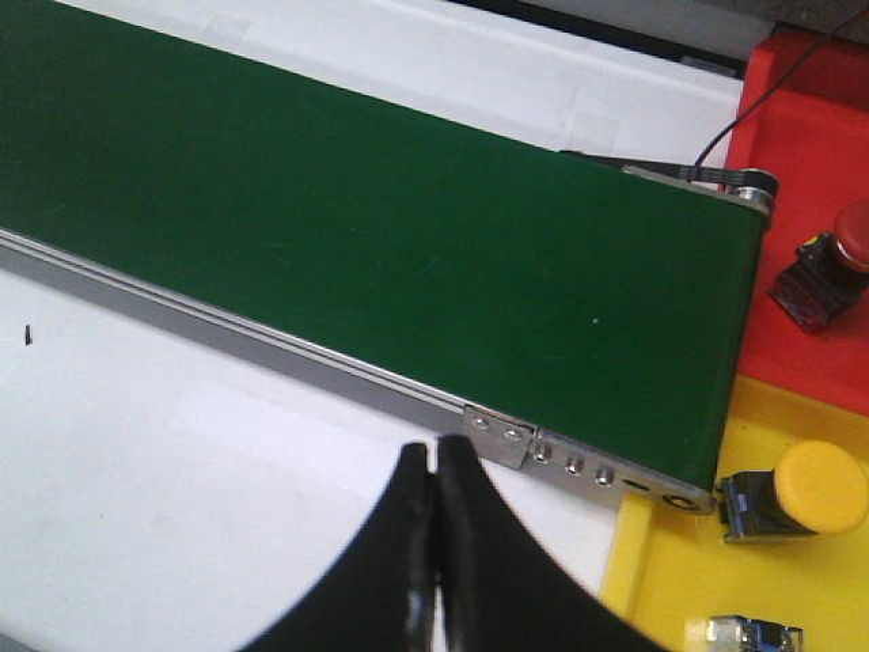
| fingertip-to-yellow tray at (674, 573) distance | 10 inches |
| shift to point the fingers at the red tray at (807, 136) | 10 inches to the right / 1 inch up |
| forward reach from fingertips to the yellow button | 5 inches |
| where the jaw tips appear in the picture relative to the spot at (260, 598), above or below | above |
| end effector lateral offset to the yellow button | 6 inches to the right |
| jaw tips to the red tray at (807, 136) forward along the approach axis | 14 inches |
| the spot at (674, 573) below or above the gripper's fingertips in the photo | below |
